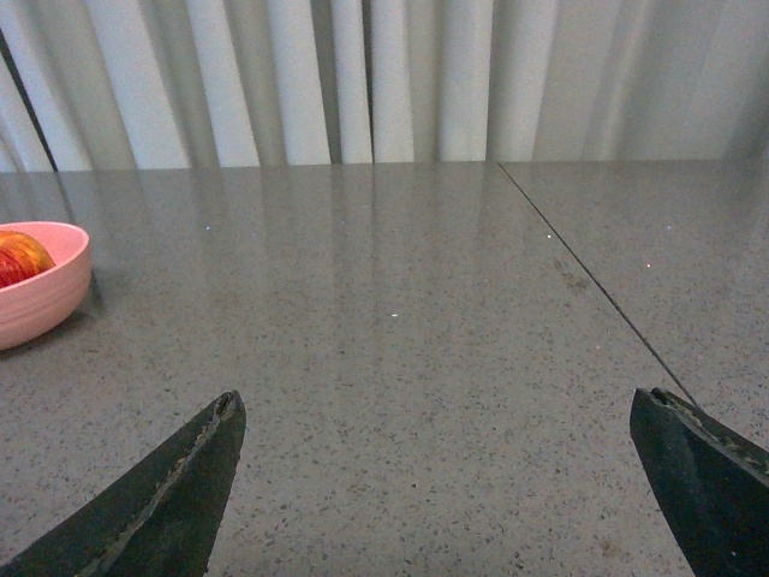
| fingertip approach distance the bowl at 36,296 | 18 centimeters |
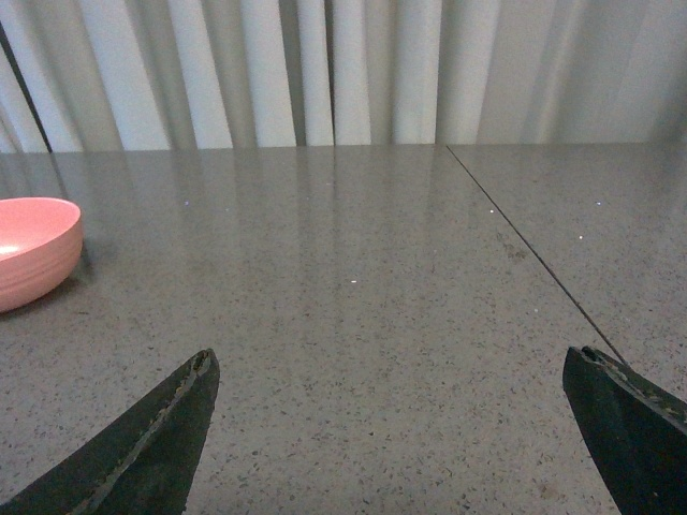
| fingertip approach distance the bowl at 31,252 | 18 centimeters |
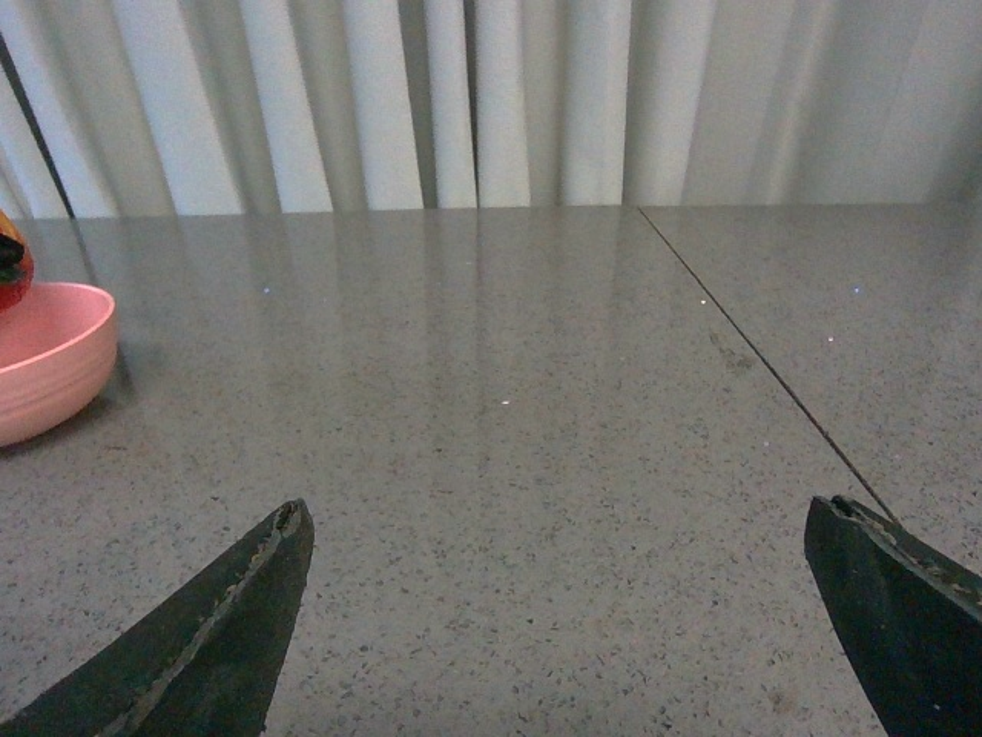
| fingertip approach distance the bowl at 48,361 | 18 centimeters |
